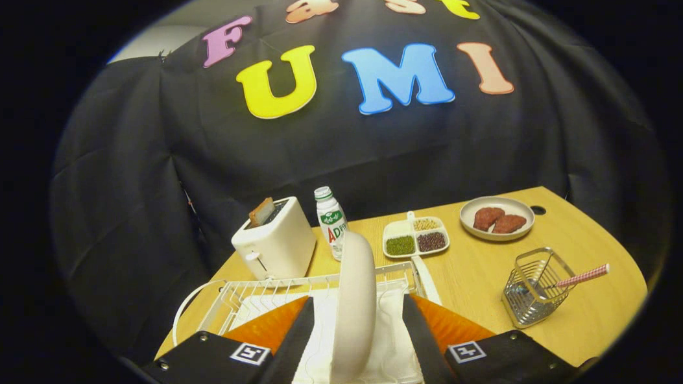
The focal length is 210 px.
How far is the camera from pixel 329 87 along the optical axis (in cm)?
65.6

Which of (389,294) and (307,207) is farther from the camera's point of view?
(307,207)

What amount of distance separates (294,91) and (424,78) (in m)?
0.456

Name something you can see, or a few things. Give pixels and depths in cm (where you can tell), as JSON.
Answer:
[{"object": "white toaster", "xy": [275, 240], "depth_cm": 38.5}, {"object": "pink-and-white striped handle", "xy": [582, 277]}, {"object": "wooden table", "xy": [596, 311]}, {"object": "white wire dish rack", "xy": [246, 293]}, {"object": "white plate", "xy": [353, 307]}, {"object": "wire basket", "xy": [531, 287]}]

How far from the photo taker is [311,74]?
0.647 meters

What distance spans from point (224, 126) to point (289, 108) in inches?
11.27

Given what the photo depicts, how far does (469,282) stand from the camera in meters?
0.284

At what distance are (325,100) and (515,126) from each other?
0.737m

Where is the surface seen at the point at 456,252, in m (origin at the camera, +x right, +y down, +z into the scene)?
(0.237, 0.139, 0.374)

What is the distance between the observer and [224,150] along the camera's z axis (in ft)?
2.461

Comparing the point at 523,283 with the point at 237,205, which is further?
the point at 237,205

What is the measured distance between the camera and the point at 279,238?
1.296ft

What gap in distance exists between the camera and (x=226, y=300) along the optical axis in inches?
15.31

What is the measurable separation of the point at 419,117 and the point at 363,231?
47.5 cm

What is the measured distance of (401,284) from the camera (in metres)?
0.327

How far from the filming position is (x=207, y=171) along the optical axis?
0.782 meters

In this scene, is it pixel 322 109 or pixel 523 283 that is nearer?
pixel 523 283

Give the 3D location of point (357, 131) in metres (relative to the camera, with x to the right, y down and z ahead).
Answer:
(0.048, -0.235, 0.687)
